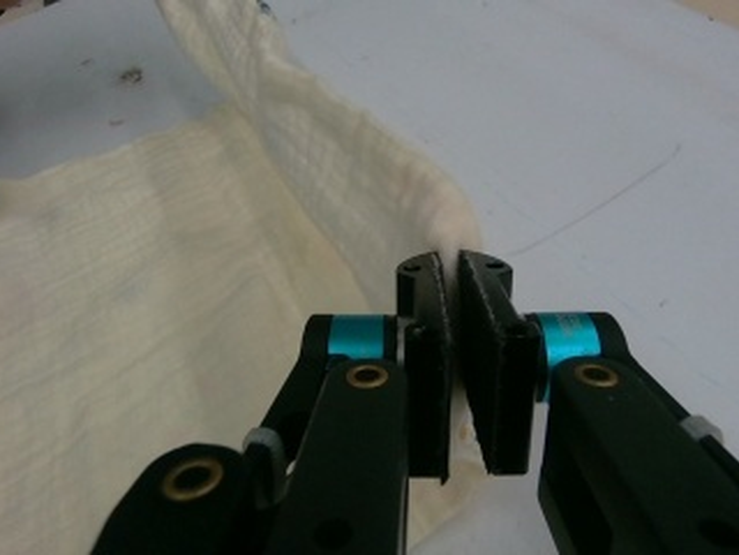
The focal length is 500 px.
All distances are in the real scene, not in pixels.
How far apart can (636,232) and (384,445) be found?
0.21m

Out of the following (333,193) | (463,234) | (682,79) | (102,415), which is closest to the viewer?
(463,234)

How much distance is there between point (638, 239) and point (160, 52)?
362 mm

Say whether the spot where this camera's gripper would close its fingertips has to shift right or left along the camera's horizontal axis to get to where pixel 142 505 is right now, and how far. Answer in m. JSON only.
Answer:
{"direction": "left", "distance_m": 0.038}

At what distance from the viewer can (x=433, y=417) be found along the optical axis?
0.259 feet

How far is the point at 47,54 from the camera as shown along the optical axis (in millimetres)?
416

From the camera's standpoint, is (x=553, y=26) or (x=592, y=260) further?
(x=553, y=26)

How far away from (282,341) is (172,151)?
0.533 feet

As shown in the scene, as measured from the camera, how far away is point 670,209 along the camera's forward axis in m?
0.23

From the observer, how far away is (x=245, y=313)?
0.763 ft

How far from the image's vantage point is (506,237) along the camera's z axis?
0.769 feet

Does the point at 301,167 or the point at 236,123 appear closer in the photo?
the point at 301,167

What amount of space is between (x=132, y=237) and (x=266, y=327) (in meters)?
0.10

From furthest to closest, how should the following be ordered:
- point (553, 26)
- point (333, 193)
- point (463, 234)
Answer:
1. point (553, 26)
2. point (333, 193)
3. point (463, 234)

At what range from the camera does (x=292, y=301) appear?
0.761ft

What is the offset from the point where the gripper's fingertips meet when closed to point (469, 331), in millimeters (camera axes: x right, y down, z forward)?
(4, 4, -16)

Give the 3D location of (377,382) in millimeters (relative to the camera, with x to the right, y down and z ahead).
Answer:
(1, 14, 68)

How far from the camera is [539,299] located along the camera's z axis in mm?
213

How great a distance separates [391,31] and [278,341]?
9.92 inches

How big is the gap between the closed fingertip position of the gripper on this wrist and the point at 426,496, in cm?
9.4

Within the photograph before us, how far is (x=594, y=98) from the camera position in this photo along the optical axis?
0.926 ft

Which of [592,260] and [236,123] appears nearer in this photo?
[592,260]

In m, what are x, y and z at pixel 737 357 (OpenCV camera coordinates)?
(0.141, 0.031, 0.184)

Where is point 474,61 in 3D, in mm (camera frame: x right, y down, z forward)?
(68, -140, 321)

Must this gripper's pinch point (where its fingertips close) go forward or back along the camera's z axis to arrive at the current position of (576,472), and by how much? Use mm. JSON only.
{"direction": "back", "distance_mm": 47}

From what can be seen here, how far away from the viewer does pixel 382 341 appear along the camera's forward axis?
85mm

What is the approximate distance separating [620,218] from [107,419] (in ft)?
0.80
